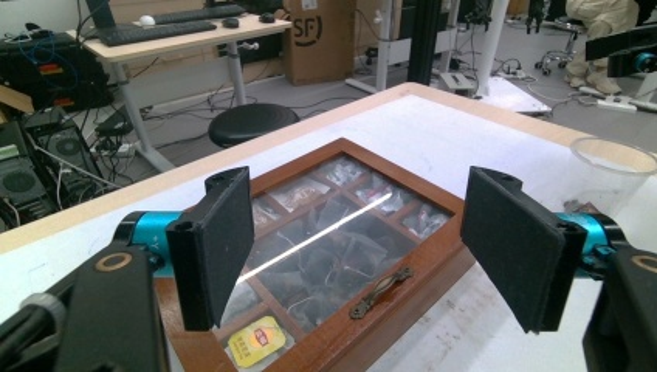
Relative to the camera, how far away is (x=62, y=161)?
1326mm

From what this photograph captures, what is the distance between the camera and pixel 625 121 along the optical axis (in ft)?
6.912

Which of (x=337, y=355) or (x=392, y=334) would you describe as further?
(x=392, y=334)

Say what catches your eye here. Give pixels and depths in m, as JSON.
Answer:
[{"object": "small brass handle", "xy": [380, 292], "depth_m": 0.232}]

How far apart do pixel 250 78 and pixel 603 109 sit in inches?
100.78

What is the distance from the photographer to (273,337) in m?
0.218

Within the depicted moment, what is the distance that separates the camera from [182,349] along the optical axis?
210 millimetres

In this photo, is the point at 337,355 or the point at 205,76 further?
the point at 205,76

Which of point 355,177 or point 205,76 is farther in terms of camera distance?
point 205,76

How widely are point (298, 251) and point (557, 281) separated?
0.225m

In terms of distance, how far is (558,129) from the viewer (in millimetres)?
576

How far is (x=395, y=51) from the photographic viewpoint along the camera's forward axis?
2.347 metres

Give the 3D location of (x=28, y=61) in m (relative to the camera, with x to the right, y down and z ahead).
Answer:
(-1.801, -0.749, 2.006)

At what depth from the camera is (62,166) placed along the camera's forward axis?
1.343 meters

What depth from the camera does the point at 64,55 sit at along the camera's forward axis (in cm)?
211.2

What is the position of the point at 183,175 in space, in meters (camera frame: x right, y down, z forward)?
(-0.212, -0.015, 0.491)

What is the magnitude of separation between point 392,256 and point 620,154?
0.253 meters

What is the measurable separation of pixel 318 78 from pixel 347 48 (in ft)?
1.067
